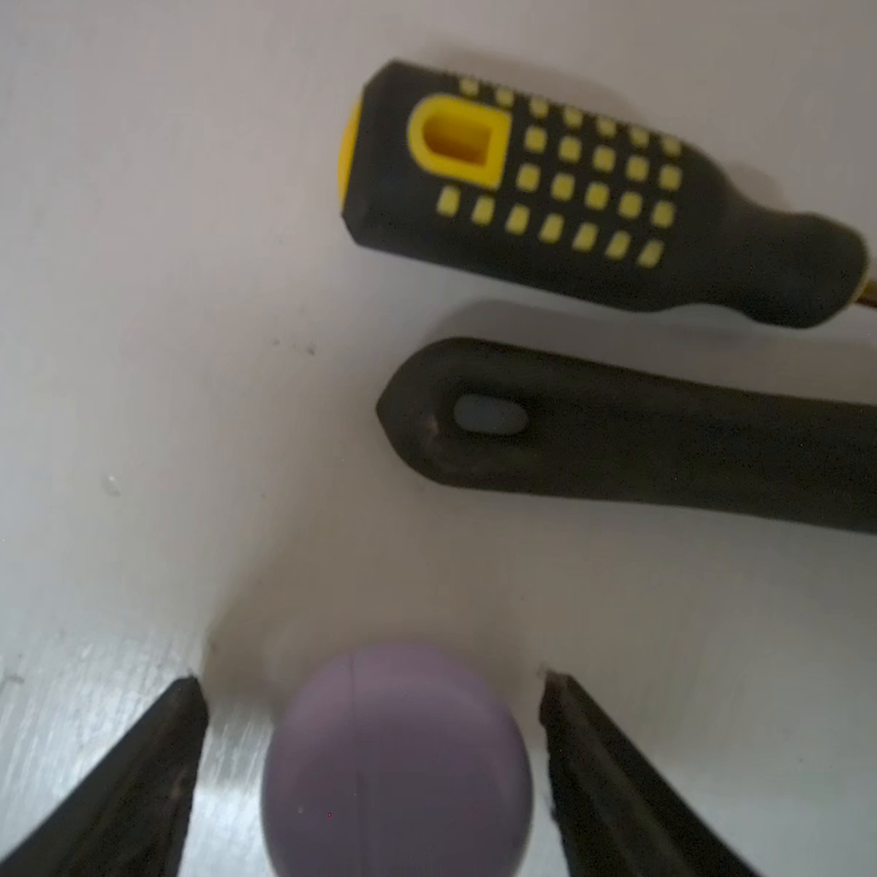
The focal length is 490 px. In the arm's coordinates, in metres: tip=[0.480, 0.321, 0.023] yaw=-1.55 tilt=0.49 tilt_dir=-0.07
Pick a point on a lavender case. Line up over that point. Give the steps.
Lavender case: at (395, 758)
Where the gripper would land: (367, 705)
Offset right in the image ≈ 0.004 m
Offset up in the image ≈ -0.003 m
Image right, in the arm's axes = (cos(yaw), sin(yaw)) = (cos(-1.55), sin(-1.55)) = (0.021, -1.000)
Image up, in the arm's axes = (-sin(yaw), cos(yaw)) = (1.000, 0.021)
Move = offset right × image right + offset up × image up = 0.004 × (0.021, -1.000) + (-0.003) × (1.000, 0.021) = (-0.003, -0.004) m
Goal = tip + move = (0.480, 0.321) + (-0.003, -0.004) = (0.477, 0.317) m
Length of the move = √((-0.003)² + (-0.004)²) = 0.005 m
Already lined up (within 0.02 m)? 0.005 < 0.02, so yes
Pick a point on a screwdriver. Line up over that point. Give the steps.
Screwdriver: at (595, 198)
Where the gripper would land: (367, 705)
Offset right in the image ≈ 0.034 m
Offset up in the image ≈ 0.082 m
Image right, in the arm's axes = (cos(yaw), sin(yaw)) = (cos(-1.55), sin(-1.55)) = (0.021, -1.000)
Image up, in the arm's axes = (-sin(yaw), cos(yaw)) = (1.000, 0.021)
Move = offset right × image right + offset up × image up = 0.034 × (0.021, -1.000) + 0.082 × (1.000, 0.021) = (0.083, -0.032) m
Goal = tip + move = (0.480, 0.321) + (0.083, -0.032) = (0.563, 0.289) m
Length of the move = √(0.083² + (-0.032)²) = 0.089 m
Already lined up (within 0.02 m)? 0.089 ≥ 0.02, so no
